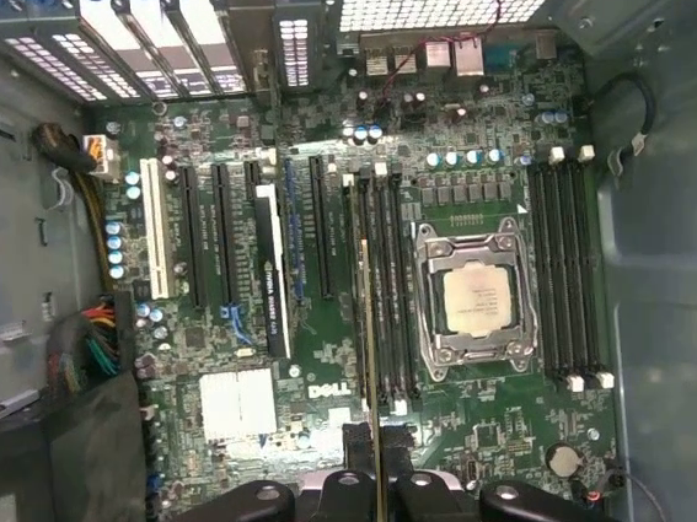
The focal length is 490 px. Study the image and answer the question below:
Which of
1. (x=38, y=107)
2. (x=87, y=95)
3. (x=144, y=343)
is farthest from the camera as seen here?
(x=144, y=343)

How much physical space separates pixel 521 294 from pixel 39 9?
0.298 m

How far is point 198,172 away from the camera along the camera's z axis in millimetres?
309

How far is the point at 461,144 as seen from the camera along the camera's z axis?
1.055 feet

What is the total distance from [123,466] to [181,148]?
0.189 metres

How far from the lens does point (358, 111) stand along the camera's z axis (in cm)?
31.7

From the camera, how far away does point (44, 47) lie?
0.222 meters

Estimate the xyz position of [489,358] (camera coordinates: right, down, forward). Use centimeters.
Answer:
(9.2, 6.3, 31.8)

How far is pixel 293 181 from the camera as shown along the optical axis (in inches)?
12.27

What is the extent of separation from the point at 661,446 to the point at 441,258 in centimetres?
17.3

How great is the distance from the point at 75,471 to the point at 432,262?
0.728 ft

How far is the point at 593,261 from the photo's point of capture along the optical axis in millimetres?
327

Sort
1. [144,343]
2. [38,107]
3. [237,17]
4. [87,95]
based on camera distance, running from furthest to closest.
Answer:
[144,343] > [87,95] > [38,107] > [237,17]

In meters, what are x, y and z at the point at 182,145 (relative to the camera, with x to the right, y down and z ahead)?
(-0.106, -0.074, 0.309)

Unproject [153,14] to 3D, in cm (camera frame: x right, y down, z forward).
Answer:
(-8.5, -10.7, 20.9)

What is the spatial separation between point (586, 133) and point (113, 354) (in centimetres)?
33.4

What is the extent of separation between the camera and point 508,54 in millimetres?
317

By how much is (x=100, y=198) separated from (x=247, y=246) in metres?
0.095

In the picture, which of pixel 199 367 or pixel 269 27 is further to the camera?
pixel 199 367

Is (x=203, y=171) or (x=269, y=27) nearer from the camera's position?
(x=269, y=27)

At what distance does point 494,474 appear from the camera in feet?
1.058

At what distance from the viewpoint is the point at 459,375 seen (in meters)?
0.322

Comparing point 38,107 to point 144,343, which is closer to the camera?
point 38,107
